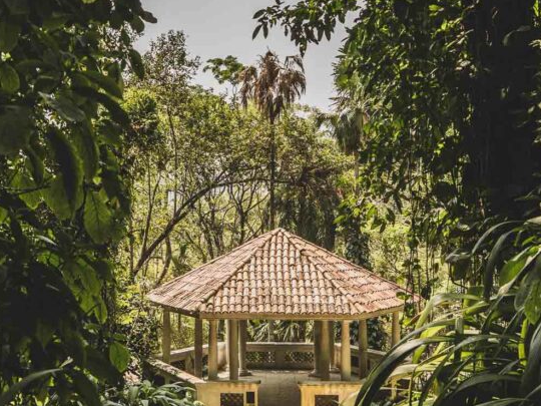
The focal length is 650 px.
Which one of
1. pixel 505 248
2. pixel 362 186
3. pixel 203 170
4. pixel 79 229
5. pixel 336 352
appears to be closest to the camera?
pixel 79 229

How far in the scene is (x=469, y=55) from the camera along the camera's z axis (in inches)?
101

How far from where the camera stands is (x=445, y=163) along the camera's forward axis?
263 centimetres

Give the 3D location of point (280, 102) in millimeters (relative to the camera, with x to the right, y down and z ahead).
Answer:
(219, -2602, 16851)

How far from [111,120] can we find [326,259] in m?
8.79

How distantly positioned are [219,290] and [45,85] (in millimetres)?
8099

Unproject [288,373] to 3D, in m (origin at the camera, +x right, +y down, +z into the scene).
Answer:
(0.28, 2.95, 11.32)

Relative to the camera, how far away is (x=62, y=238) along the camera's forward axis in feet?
4.75

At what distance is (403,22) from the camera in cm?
270

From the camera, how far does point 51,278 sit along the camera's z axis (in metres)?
1.24

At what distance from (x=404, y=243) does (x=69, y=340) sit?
11712 millimetres

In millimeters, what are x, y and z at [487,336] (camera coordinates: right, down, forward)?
(528, 326, 1635)

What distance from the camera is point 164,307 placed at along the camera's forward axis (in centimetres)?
948

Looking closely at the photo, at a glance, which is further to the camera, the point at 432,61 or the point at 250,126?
the point at 250,126

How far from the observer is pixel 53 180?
47.6 inches

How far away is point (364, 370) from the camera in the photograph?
33.9 ft

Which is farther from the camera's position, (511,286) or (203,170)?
(203,170)

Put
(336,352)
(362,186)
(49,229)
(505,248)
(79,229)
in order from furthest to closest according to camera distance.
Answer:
(336,352)
(362,186)
(505,248)
(79,229)
(49,229)

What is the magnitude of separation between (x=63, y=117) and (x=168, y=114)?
552 inches

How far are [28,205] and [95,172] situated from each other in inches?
10.2

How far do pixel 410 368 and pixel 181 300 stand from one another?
7536 mm

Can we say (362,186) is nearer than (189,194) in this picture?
Yes

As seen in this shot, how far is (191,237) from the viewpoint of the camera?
19.7 meters
